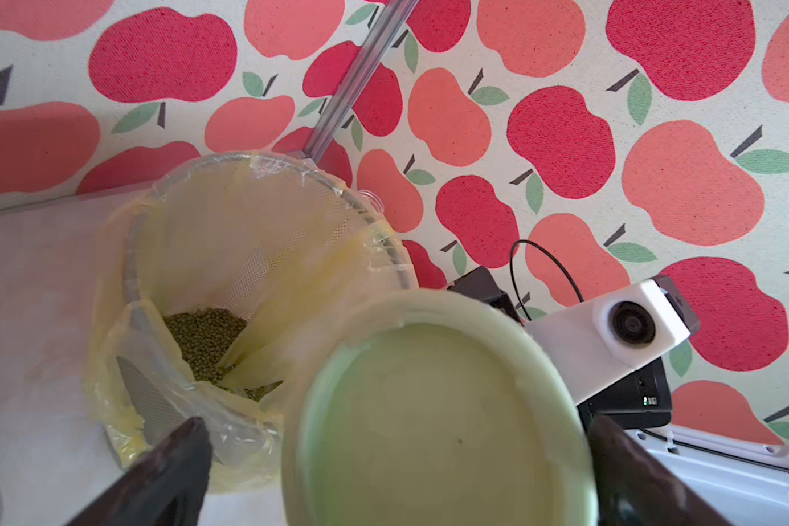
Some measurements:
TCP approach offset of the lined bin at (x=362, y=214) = 29 centimetres
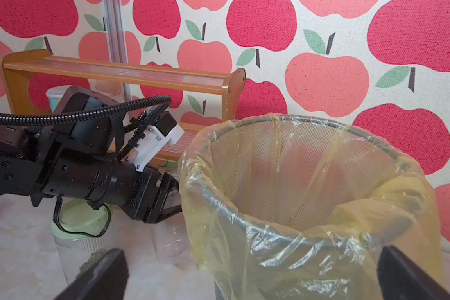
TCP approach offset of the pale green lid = 20 centimetres
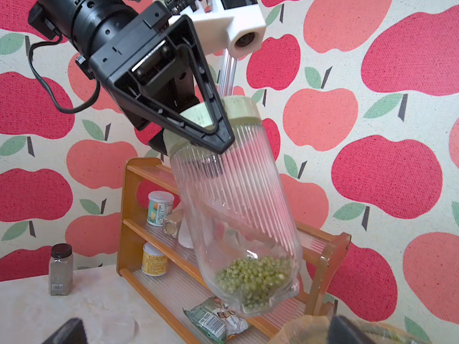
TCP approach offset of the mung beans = 6 centimetres
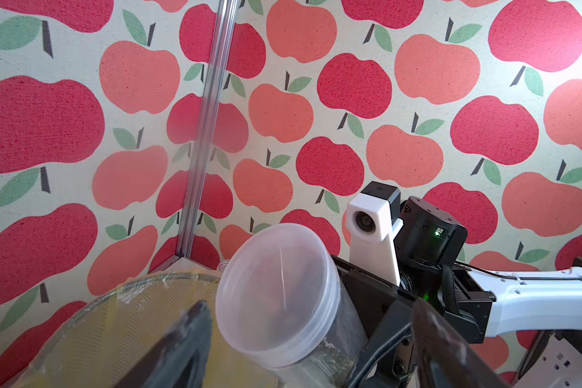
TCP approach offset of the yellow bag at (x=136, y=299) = 16 centimetres
